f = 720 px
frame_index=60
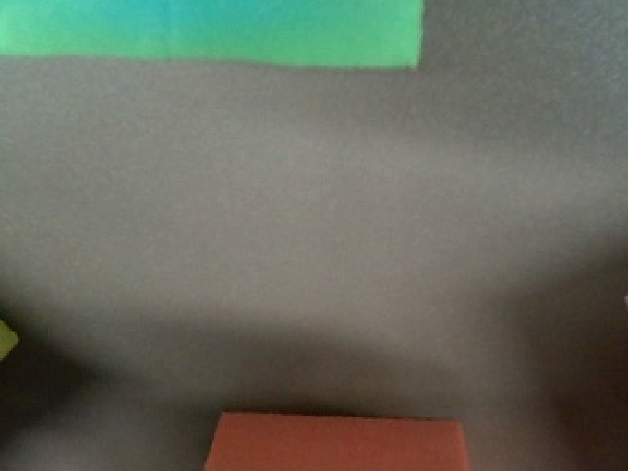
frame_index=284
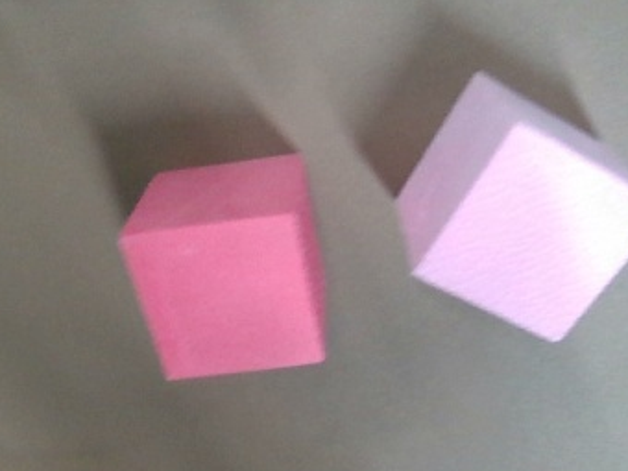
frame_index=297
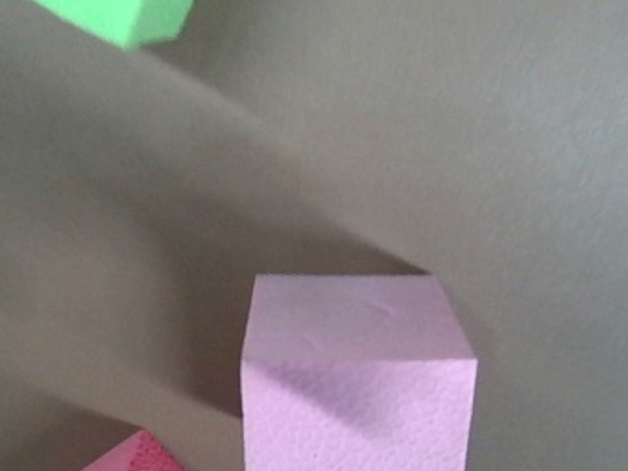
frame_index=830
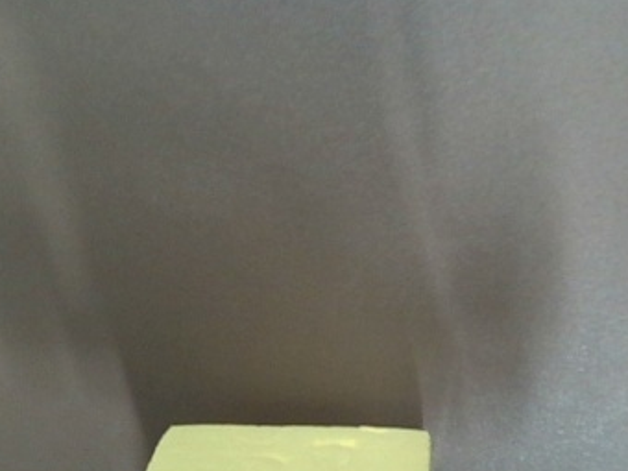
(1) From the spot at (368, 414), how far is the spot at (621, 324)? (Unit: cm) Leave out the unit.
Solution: 6.3
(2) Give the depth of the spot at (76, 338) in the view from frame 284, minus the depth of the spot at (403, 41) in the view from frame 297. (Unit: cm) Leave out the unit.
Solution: 11.3
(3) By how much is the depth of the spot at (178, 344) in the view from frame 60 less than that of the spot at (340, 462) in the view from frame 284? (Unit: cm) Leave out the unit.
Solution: 18.8
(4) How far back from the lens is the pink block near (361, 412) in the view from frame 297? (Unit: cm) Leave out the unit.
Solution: 18.3
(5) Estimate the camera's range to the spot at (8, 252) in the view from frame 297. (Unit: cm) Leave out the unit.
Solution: 23.8
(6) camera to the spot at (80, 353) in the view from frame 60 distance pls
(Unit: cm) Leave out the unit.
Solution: 17.3
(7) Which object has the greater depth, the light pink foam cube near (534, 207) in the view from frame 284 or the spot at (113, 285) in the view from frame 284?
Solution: spot at (113, 285) in the view from frame 284
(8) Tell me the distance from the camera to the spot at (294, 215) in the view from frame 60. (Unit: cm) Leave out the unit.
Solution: 15.7
